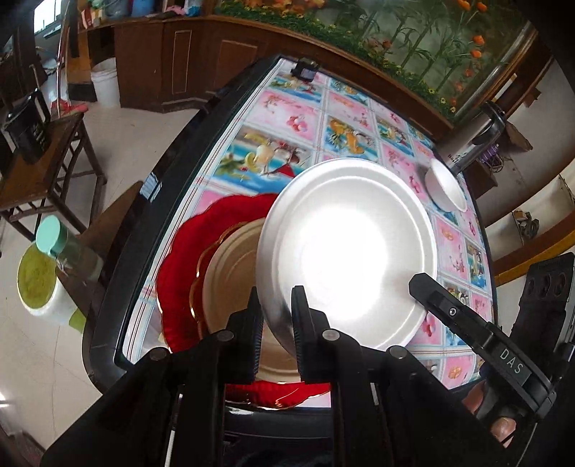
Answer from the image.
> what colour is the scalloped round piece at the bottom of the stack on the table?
it's red.
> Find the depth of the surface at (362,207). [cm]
15.0 cm.
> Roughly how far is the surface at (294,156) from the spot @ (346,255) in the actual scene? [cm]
22.0 cm.
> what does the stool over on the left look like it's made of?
dark brown wood
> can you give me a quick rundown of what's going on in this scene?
a black gripper is reaching over a table with a dark edge and a colourful patterned covering, with a big round white dish in front of it. under that there's a tan round piece sitting on a red one. around the table you can see a wooden stool, some containers on the left and a pale tiled floor.
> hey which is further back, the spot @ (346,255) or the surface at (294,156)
The surface at (294,156).
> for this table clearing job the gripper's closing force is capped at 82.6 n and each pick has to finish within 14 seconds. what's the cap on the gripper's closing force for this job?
the closing force is capped at 82.6 n.
